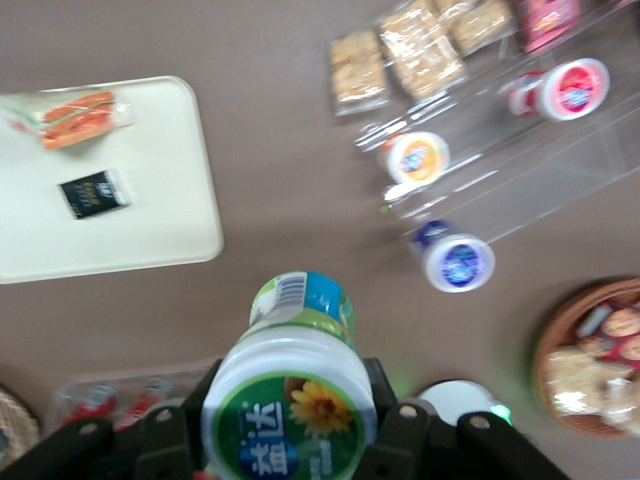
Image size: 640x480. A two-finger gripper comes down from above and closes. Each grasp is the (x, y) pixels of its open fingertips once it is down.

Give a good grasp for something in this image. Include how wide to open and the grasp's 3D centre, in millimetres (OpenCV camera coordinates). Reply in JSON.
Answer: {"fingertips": [[555, 129], [558, 53]], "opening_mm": 76, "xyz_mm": [246, -157, 404]}

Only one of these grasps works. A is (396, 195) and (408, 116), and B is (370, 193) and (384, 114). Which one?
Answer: A

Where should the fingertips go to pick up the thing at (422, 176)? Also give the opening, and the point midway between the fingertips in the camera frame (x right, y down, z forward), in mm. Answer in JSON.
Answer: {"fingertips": [[374, 157], [445, 157]], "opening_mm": 78, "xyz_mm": [93, -90, 418]}

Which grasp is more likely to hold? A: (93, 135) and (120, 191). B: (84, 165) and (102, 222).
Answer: B

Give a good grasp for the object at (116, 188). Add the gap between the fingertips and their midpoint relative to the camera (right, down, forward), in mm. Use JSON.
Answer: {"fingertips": [[87, 168], [109, 217]], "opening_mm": 75, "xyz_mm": [-328, -69, 556]}

